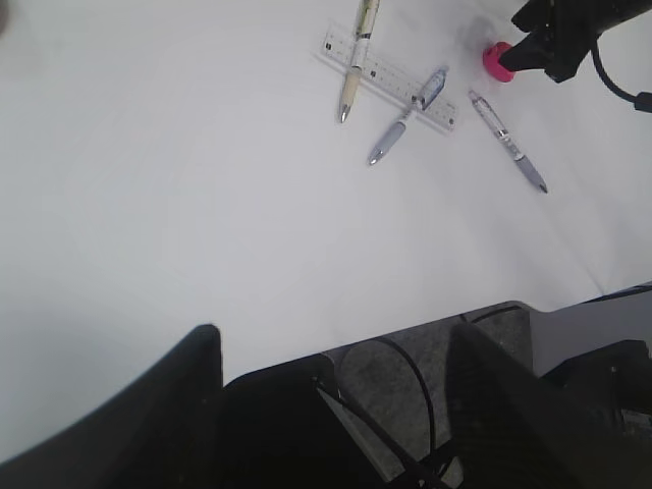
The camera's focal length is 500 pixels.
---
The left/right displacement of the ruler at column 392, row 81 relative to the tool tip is 6 centimeters right.
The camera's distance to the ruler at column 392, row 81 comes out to 51 centimeters.
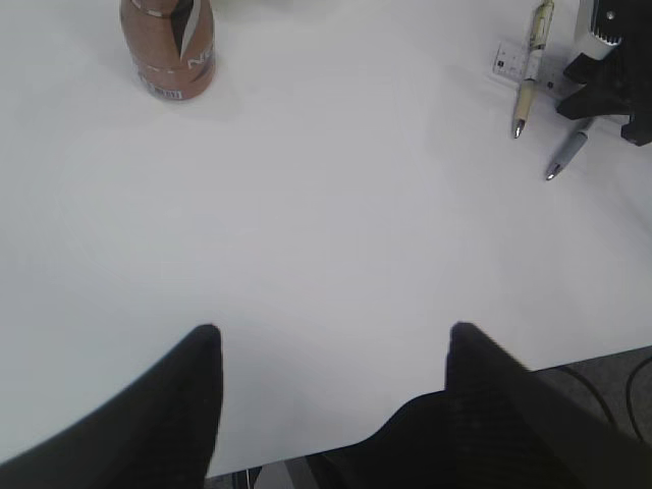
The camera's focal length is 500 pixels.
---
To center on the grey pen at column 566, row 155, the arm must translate right.
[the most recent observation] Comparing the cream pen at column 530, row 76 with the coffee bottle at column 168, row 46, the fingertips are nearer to the coffee bottle.
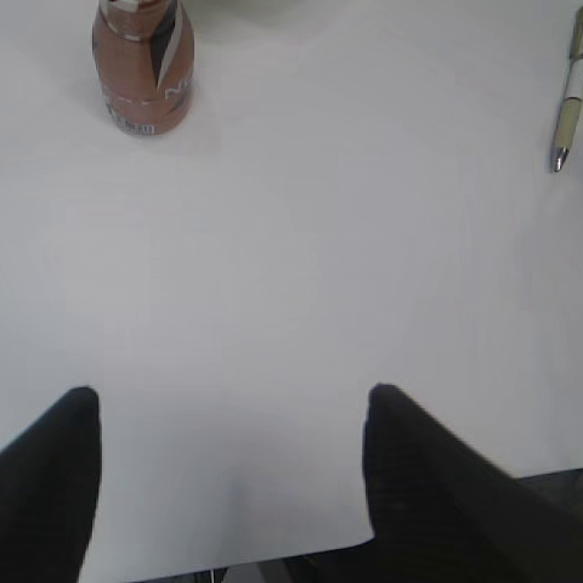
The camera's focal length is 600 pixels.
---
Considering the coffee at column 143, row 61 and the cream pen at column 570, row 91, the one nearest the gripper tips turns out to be the coffee.
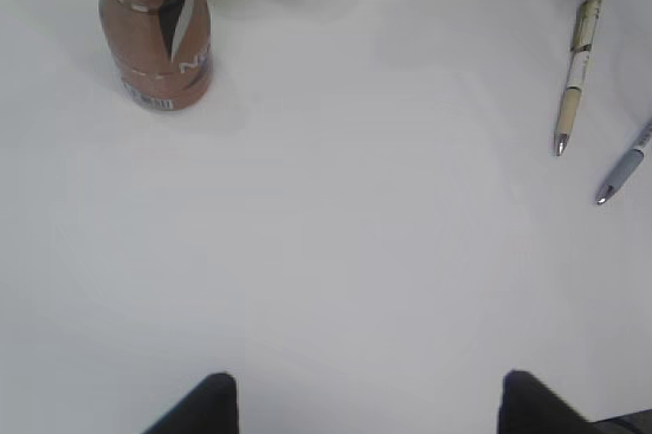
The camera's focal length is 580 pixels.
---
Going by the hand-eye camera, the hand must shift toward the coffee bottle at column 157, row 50 up.
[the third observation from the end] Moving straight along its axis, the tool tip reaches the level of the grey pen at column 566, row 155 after 35 centimeters.
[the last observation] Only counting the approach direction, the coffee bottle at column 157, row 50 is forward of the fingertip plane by 22 centimeters.
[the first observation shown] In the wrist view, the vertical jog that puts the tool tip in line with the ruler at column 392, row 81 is 3 centimeters up.
